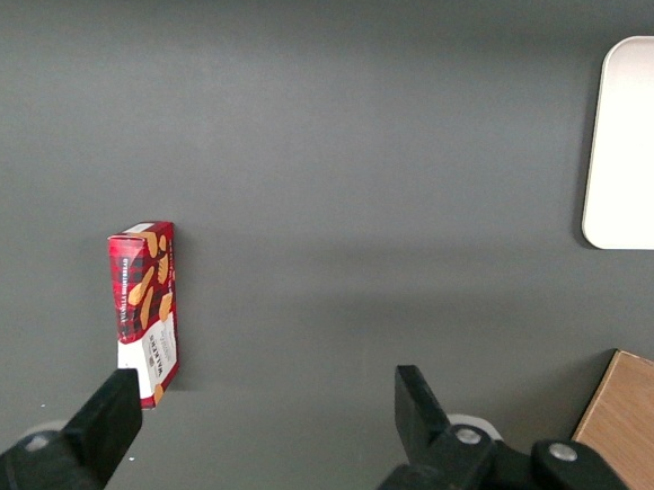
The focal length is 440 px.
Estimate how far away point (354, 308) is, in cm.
56.7
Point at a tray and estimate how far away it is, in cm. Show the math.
Location: (613, 156)
Endpoints: (616, 44), (616, 249)
Size in the image = 249 - 44 = 205 px
Actual size ~ 25.0 cm
Distance from the camera = focal length * actual size / size in the image = 440 * 25.0 / 205 = 53.7 cm
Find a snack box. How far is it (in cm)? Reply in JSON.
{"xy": [143, 312], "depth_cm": 47.6}
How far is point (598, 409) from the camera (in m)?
0.559
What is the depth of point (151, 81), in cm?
52.0
